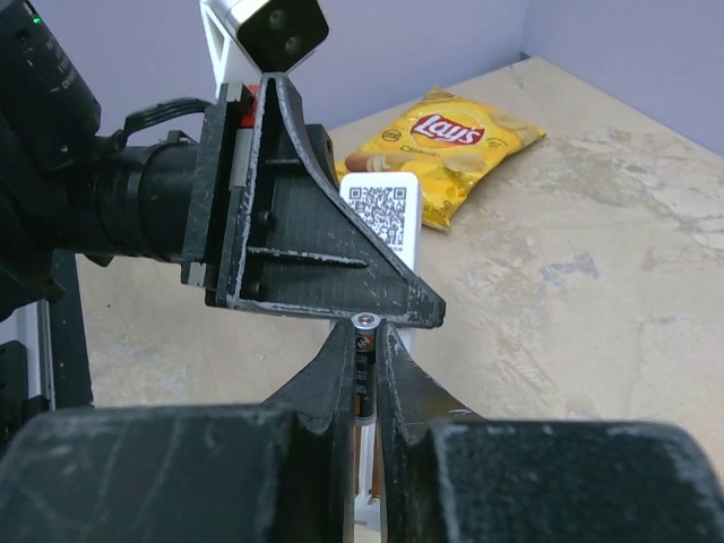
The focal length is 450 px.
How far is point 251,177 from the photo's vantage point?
0.178 m

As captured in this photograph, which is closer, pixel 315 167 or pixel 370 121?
pixel 315 167

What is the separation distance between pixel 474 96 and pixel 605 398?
0.453 meters

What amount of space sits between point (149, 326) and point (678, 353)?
470 millimetres

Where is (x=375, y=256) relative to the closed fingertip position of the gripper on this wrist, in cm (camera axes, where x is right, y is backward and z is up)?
(0.3, -3.1, 2.7)

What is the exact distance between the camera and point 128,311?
43.8cm

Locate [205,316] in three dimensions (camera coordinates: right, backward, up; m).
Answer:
(-0.159, -0.426, -0.036)

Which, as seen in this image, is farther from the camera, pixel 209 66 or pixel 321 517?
pixel 209 66

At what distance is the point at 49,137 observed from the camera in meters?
0.180

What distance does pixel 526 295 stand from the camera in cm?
41.0

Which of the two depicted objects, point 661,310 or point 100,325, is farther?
point 100,325

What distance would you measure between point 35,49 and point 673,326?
45.9 centimetres

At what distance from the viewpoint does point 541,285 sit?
41.6 cm

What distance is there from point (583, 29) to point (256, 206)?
623mm

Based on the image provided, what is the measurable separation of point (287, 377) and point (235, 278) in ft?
0.736

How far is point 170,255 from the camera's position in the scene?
0.210 meters

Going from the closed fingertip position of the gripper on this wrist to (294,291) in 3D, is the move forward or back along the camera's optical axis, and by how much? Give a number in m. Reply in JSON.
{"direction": "forward", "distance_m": 0.034}

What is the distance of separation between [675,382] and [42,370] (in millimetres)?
545

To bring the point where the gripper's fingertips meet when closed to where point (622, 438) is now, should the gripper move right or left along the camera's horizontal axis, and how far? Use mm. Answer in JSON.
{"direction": "right", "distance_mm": 20}

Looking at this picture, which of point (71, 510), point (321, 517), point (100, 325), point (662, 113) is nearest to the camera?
point (71, 510)

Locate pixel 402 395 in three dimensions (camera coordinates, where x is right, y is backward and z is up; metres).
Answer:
(0.006, -0.085, -0.022)

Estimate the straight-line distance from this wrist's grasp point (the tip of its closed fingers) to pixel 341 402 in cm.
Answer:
6.8

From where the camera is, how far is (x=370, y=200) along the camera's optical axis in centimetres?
19.2

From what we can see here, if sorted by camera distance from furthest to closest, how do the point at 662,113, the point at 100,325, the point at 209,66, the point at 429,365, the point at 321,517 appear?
1. the point at 662,113
2. the point at 209,66
3. the point at 100,325
4. the point at 429,365
5. the point at 321,517

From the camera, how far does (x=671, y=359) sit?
360 mm

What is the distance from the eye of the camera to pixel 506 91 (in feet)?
2.066

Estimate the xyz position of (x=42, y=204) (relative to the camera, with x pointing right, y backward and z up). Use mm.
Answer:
(-152, -203, 34)
